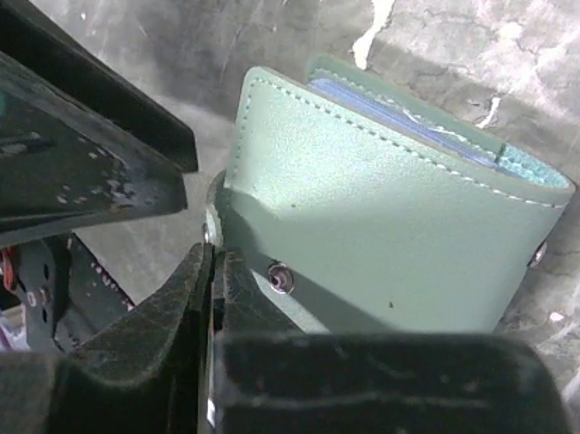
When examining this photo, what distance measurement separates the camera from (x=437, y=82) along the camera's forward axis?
133mm

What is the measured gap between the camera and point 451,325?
125 mm

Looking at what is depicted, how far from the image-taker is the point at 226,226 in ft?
0.514

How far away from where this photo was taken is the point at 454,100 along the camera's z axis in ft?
0.432

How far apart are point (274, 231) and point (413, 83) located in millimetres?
51

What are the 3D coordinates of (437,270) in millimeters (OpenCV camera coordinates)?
(31, 11, 122)

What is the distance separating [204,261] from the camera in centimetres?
13.1

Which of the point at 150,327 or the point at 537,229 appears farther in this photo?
the point at 537,229

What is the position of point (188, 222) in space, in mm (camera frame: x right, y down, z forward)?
(-41, 2, 218)

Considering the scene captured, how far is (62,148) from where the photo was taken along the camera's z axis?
0.452 feet

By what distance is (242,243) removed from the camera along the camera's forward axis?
15.5cm

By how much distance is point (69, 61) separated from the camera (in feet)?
0.485

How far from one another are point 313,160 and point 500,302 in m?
0.051

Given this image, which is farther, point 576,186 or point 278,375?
point 576,186

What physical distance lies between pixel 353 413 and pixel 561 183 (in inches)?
3.82

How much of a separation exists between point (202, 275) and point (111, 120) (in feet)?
0.208

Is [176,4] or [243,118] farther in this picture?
[176,4]

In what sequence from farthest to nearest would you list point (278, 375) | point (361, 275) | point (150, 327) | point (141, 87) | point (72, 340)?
point (72, 340)
point (141, 87)
point (361, 275)
point (150, 327)
point (278, 375)

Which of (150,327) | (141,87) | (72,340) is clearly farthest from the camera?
(72,340)

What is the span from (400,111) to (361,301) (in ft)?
0.155

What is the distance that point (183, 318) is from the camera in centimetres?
9.4

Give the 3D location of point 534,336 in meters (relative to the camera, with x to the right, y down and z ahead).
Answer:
(0.055, 0.027, 0.133)

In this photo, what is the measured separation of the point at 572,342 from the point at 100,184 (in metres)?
0.118
